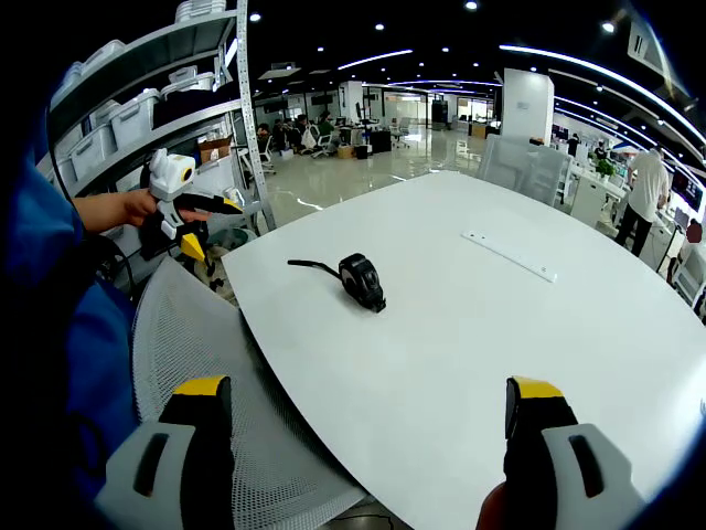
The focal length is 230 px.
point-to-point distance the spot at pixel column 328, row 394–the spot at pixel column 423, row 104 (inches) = 287.7
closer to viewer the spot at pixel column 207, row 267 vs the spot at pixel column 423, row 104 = spot at pixel column 207, row 267
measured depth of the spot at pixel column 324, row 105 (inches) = 208.4
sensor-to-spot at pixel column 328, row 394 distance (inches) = 12.2
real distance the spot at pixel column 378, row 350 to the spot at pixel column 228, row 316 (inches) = 11.8
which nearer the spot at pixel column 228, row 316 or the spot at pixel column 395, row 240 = spot at pixel column 228, row 316
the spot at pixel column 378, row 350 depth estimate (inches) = 14.3
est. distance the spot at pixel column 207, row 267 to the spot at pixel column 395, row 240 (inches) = 40.4
